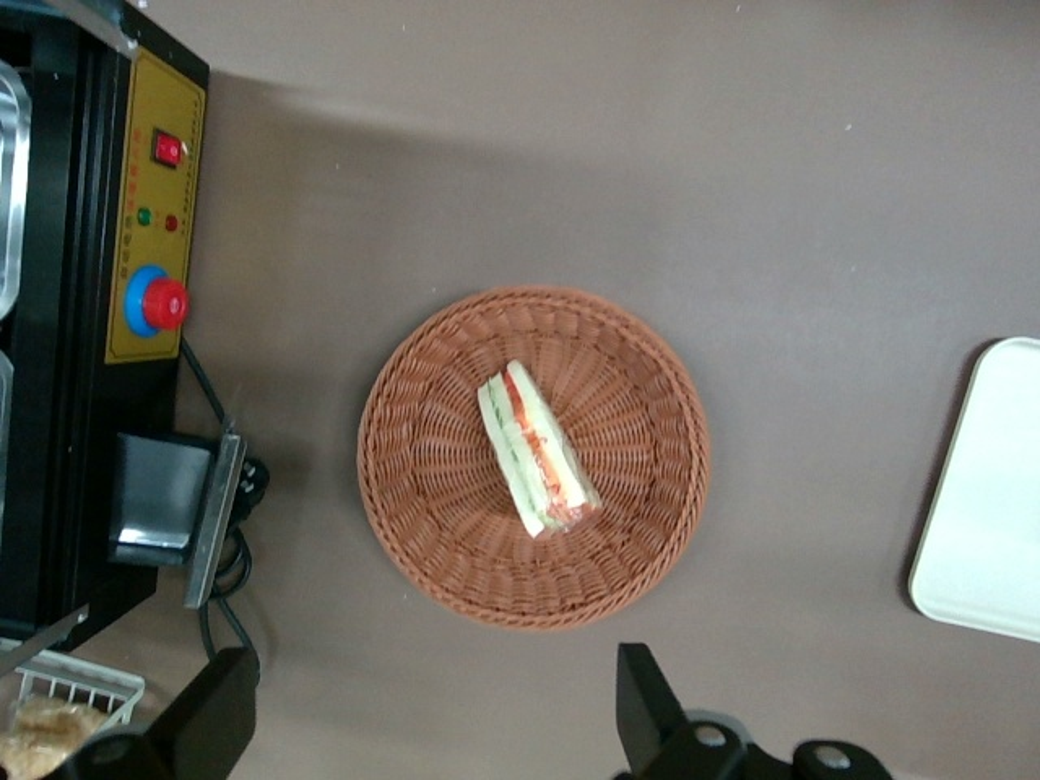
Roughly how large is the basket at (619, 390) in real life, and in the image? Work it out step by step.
True size ≈ 29.4 cm
Opposite edges: (358, 459), (707, 459)
Size in the image = 707 - 358 = 349 px
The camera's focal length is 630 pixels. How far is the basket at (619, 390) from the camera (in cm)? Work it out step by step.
Depth = focal length · true size / size in the image = 630 · 29.4 / 349 = 53.1 cm
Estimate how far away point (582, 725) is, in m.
0.61
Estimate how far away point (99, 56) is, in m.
0.42
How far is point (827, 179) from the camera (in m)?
0.55
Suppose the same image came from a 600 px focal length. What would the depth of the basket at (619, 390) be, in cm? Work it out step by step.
Depth = focal length · true size / size in the image = 600 · 29.4 / 349 = 50.5 cm
